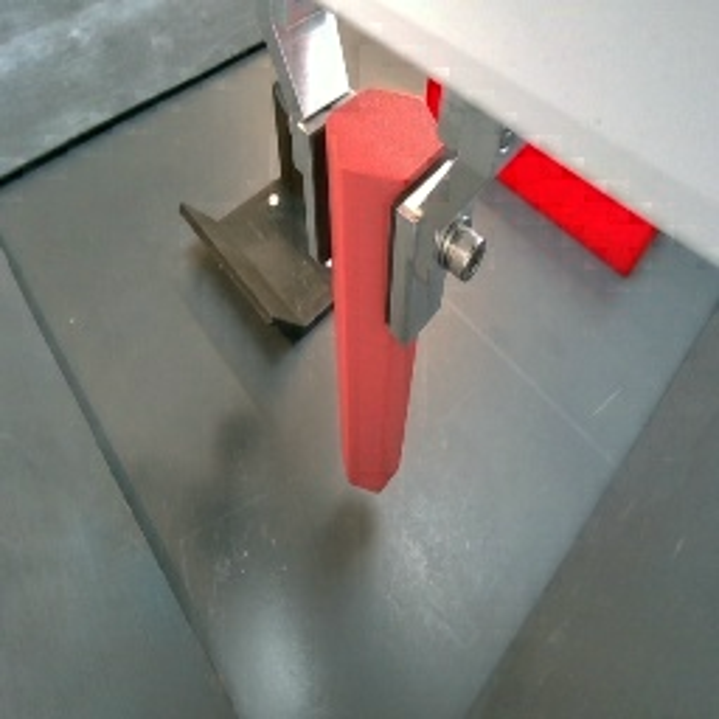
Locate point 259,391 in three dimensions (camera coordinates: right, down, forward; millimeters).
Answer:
(-66, 17, 314)

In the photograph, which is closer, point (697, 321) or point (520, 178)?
point (697, 321)

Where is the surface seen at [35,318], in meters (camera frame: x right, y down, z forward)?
(-0.248, -0.024, 0.340)

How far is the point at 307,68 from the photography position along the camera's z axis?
0.120 metres

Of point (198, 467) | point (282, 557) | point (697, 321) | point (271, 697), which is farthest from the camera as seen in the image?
point (697, 321)

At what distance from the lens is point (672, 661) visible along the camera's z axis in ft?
0.618

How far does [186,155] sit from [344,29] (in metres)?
0.245

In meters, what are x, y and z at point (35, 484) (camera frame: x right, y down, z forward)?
(-0.173, 0.051, 0.237)

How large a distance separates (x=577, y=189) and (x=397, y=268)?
0.317m

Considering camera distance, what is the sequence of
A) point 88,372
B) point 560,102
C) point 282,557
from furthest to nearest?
1. point 88,372
2. point 282,557
3. point 560,102

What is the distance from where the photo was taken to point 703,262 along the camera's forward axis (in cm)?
37.9

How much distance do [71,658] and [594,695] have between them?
23.5 centimetres

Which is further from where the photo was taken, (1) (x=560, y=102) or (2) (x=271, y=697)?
(2) (x=271, y=697)

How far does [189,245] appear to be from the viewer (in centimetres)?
37.6

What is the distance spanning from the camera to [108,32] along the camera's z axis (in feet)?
1.453

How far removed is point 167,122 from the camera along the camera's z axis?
17.84 inches

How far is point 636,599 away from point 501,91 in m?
0.221

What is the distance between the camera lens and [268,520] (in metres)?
0.273

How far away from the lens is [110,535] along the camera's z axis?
0.800 ft

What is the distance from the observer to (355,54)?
1.697 ft

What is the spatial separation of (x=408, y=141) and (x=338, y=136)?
19 mm

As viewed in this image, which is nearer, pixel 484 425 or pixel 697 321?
pixel 484 425

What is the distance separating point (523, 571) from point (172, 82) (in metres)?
0.485
